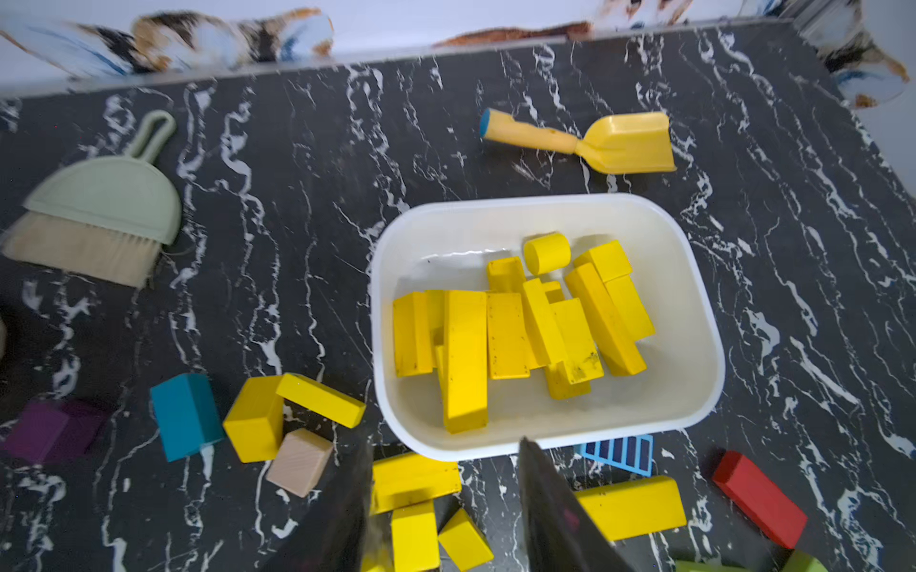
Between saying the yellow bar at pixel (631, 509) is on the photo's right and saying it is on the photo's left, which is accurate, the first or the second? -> the first
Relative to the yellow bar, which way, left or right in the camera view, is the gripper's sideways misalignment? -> left
